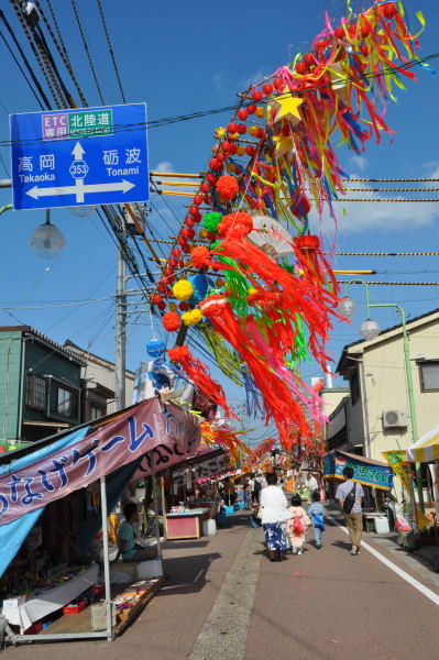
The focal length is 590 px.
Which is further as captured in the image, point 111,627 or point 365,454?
point 365,454

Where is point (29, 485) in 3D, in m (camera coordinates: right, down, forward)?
(-2.17, 1.77, 6.73)

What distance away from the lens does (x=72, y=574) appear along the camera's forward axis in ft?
27.4

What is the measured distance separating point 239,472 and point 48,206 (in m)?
23.5

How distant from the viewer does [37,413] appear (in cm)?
2291

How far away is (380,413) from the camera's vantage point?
25484 millimetres

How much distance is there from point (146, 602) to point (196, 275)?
4.85m

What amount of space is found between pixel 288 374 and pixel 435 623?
10.9 ft

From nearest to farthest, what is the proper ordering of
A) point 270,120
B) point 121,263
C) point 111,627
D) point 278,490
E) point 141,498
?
point 111,627 → point 270,120 → point 278,490 → point 121,263 → point 141,498

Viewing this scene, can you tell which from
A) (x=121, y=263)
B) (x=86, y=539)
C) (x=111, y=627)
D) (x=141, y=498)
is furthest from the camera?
(x=141, y=498)

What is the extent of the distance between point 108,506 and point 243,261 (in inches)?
186

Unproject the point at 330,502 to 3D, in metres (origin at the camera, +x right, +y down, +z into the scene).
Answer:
(7.05, 10.92, 37.47)

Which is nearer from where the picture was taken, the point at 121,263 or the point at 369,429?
the point at 121,263

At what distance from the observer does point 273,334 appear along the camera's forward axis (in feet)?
26.8

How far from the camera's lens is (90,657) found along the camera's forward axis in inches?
233

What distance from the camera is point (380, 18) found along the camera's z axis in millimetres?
6816

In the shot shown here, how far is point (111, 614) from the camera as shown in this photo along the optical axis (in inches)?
261

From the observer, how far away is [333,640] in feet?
20.1

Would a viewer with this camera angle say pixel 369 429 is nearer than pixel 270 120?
No

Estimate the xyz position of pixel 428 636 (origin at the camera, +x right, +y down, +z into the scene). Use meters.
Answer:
(2.21, 3.24, 6.24)

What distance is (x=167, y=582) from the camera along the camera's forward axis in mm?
9984

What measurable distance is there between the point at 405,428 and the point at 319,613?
19106 mm

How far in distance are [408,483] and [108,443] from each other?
1142 cm
